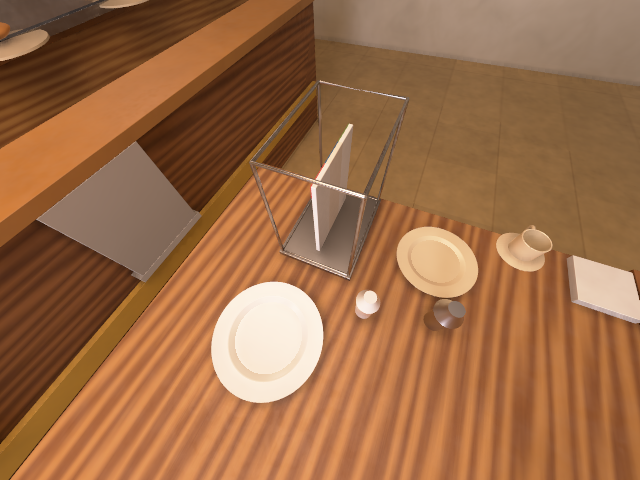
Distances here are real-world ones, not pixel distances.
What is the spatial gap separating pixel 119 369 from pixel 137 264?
1.855 feet

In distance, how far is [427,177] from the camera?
2.031 meters

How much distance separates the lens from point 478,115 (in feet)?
8.088

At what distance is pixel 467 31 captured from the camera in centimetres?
285.8

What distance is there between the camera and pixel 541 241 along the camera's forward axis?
0.748 m

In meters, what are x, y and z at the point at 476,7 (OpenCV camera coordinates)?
(1.825, -2.711, 2.674)

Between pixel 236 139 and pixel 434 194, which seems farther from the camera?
pixel 434 194

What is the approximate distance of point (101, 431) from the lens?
57.2cm

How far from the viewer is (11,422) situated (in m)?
0.867

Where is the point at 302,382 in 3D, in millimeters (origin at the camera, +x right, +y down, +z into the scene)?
(-46, 371, 597)

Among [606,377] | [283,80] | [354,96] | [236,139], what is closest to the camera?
[606,377]

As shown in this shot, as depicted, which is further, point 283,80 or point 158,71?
point 283,80

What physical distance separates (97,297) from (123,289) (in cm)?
10.4

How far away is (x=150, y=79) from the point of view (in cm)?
102.4

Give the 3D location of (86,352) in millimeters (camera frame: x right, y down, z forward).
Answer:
(-1019, 491, 1000)

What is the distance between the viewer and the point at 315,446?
54.6 cm

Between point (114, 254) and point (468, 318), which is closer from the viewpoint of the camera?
point (468, 318)

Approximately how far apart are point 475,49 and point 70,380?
4763mm

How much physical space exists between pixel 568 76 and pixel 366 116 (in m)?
2.634

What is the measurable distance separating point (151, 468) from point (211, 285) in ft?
1.458

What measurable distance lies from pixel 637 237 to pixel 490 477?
232.1 cm

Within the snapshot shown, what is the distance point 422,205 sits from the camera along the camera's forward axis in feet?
6.153

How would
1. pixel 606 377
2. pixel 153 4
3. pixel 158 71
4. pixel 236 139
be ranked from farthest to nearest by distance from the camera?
pixel 153 4 → pixel 236 139 → pixel 158 71 → pixel 606 377
